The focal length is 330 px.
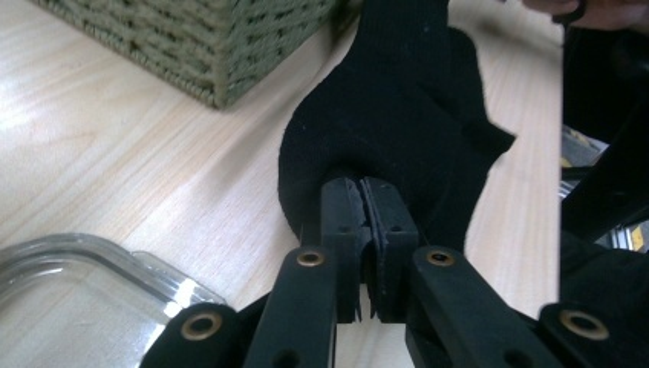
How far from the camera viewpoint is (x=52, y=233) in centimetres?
12.5

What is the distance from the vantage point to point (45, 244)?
120 mm

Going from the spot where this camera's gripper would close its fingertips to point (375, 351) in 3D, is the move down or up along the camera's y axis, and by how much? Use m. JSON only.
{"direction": "down", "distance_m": 0.060}

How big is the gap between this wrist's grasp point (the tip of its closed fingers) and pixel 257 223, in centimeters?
5.5

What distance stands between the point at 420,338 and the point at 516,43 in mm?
350

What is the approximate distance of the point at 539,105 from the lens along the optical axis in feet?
0.897

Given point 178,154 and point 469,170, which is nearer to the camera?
point 178,154

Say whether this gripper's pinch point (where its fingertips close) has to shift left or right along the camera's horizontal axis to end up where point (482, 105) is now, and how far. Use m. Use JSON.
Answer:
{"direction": "right", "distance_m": 0.108}

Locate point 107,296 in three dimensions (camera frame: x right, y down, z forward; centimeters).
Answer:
(-7.7, 4.0, 11.7)

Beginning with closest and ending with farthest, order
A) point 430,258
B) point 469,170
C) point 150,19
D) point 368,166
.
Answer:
point 430,258 → point 368,166 → point 150,19 → point 469,170

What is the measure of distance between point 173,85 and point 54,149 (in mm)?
64

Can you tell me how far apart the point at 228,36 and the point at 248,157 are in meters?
0.056

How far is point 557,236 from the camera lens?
19.7cm

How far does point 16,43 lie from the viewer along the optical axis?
16.6 cm

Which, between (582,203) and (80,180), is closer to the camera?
(80,180)

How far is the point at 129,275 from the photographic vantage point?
122 mm

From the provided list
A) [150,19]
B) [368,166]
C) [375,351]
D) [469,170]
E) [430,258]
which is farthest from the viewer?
[469,170]

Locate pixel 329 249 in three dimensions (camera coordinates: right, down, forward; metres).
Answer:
(0.001, 0.015, 0.079)

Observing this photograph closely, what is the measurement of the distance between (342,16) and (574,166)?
56.75 inches

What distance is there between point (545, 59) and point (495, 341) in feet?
1.206

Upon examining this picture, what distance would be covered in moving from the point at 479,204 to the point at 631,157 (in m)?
0.279

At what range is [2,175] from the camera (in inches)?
5.16

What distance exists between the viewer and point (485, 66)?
0.284 m

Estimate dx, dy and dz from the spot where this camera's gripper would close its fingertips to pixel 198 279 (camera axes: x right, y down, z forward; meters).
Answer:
(-0.059, 0.030, 0.017)

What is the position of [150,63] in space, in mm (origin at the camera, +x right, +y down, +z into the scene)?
(-92, -63, 173)

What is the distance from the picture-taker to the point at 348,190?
98 millimetres

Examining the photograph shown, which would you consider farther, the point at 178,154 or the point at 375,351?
the point at 178,154
